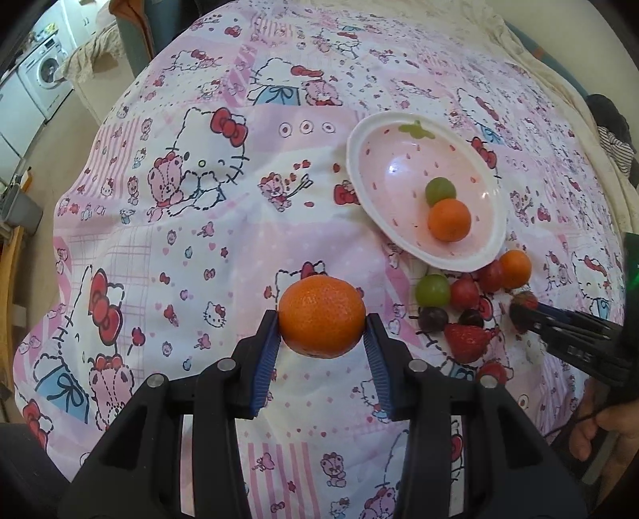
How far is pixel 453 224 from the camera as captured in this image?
0.202m

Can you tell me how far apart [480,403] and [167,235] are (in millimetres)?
205

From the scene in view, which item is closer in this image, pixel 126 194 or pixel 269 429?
pixel 269 429

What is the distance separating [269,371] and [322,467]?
94mm

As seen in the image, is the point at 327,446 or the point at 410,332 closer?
the point at 327,446

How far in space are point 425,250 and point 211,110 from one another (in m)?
0.253

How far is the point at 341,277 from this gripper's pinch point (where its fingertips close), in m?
0.062

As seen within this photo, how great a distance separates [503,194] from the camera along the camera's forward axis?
0.260 meters

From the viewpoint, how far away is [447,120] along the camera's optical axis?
0.277 metres

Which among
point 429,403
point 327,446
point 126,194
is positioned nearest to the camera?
point 429,403

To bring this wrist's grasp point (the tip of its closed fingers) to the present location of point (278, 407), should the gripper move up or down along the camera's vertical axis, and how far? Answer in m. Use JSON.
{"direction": "down", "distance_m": 0.072}

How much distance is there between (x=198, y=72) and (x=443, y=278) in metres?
0.358

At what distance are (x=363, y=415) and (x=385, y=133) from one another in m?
0.274

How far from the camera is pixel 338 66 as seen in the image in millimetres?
286

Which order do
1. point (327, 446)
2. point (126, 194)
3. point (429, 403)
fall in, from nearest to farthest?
point (429, 403)
point (327, 446)
point (126, 194)

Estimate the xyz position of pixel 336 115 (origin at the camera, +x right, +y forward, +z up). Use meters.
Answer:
(0.017, 0.238, 0.154)

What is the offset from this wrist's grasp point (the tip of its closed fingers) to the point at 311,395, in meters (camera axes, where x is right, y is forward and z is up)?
(-0.007, 0.025, -0.064)

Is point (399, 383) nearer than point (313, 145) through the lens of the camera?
Yes

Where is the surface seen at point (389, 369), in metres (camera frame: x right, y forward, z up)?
(0.024, 0.077, -0.039)

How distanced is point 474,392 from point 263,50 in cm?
43.3

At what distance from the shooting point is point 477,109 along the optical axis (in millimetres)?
306

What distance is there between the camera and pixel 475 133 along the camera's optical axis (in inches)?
10.44

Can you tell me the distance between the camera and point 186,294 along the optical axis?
0.158 meters

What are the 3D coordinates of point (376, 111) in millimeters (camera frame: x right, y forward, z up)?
(67, 254, 173)

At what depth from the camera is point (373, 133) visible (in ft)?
0.788

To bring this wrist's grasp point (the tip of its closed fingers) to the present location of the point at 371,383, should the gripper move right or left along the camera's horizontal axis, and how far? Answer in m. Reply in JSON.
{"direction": "right", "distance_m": 0.036}

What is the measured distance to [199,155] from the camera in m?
0.198
